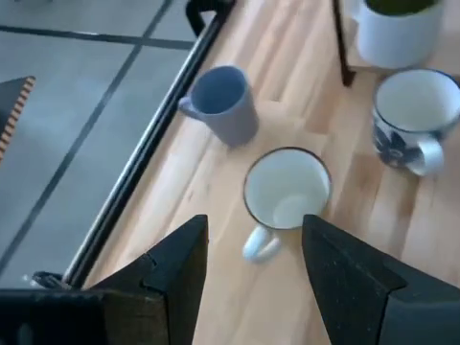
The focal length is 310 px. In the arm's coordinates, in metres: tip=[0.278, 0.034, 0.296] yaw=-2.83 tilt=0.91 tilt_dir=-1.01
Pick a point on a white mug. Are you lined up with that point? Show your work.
White mug: at (396, 38)
Where the gripper would land if it went straight down: (320, 315)
Offset right in the picture ≈ 0.138 m
Offset up in the picture ≈ 0.291 m
Picture right, in the arm's axes = (cos(yaw), sin(yaw)) = (cos(-2.83), sin(-2.83)) = (-0.952, -0.307)
Picture up, in the arm's axes = (-sin(yaw), cos(yaw)) = (0.307, -0.952)
Move = offset right * picture right + offset up * picture up = 0.138 * (-0.952, -0.307) + 0.291 * (0.307, -0.952) = (-0.042, -0.319) m
Goal = tip + move = (0.278, 0.034) + (-0.042, -0.319) = (0.236, -0.285) m
Distance to move = sqrt((-0.042)^2 + (-0.319)^2) = 0.322 m
Lined up (within 0.02 m)? 0.322 >= 0.02, so no
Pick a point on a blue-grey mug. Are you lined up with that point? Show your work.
Blue-grey mug: at (219, 103)
Where the gripper would land if it went straight down: (320, 315)
Offset right in the picture ≈ -0.108 m
Offset up in the picture ≈ 0.300 m
Picture right, in the arm's axes = (cos(yaw), sin(yaw)) = (cos(-2.83), sin(-2.83)) = (-0.952, -0.307)
Picture up, in the arm's axes = (-sin(yaw), cos(yaw)) = (0.307, -0.952)
Move = offset right * picture right + offset up * picture up = -0.108 * (-0.952, -0.307) + 0.300 * (0.307, -0.952) = (0.195, -0.252) m
Goal = tip + move = (0.278, 0.034) + (0.195, -0.252) = (0.473, -0.218) m
Distance to move = sqrt(0.195^2 + (-0.252)^2) = 0.319 m
Lined up (within 0.02 m)? 0.319 >= 0.02, so no
